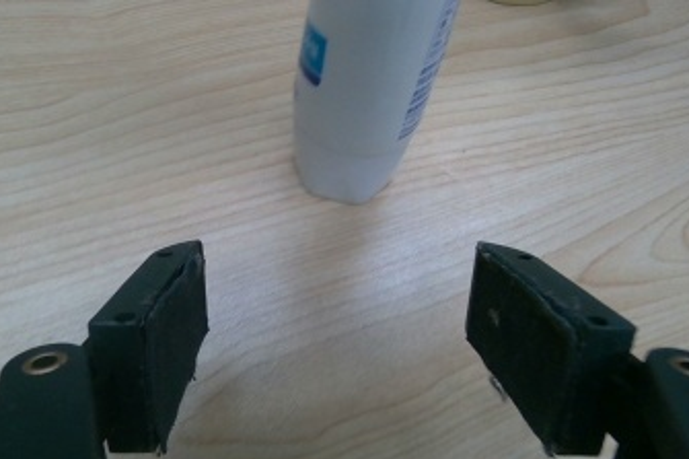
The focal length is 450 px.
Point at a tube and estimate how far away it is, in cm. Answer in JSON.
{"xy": [369, 93], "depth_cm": 11.0}
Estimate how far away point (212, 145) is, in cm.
16.0
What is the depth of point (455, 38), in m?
0.21
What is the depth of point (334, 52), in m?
0.10
